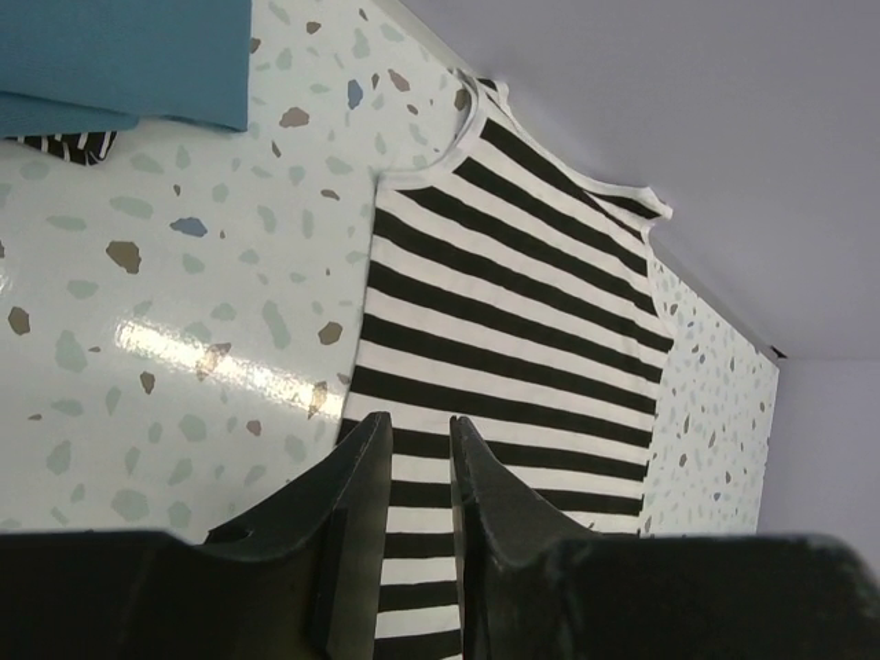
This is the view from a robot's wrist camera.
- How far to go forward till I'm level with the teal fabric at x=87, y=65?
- Estimated 17.9 centimeters.
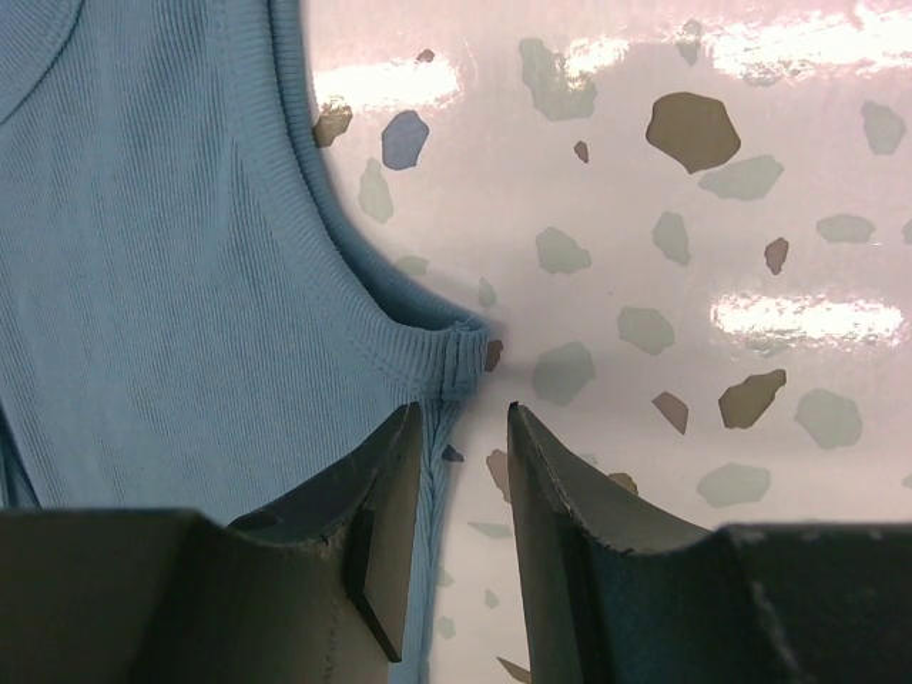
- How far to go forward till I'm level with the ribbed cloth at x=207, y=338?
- Estimated 4.2 centimeters.
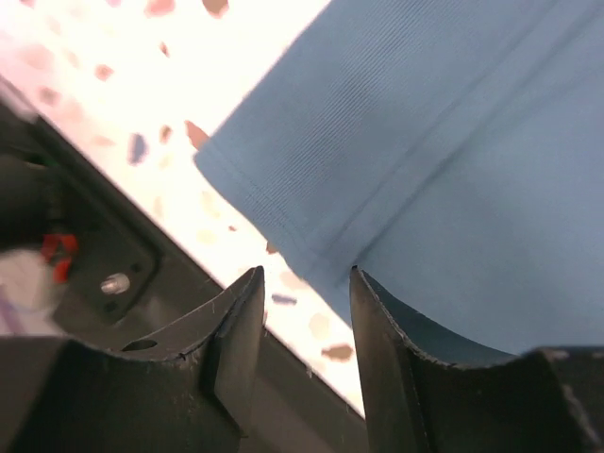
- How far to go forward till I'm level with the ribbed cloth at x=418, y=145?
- Estimated 6.8 centimeters.
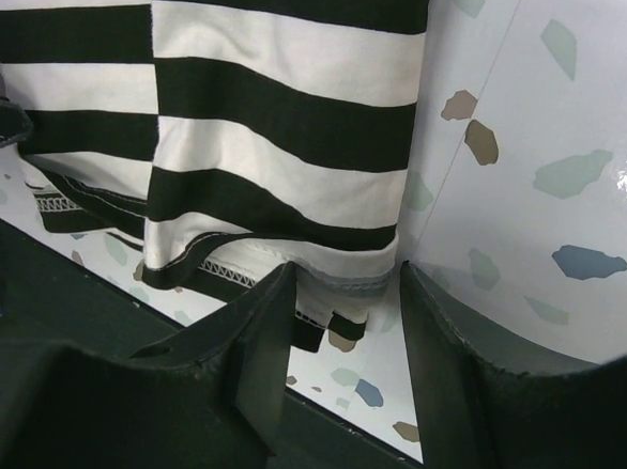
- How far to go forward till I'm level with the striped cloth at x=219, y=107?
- Estimated 3.9 centimeters.
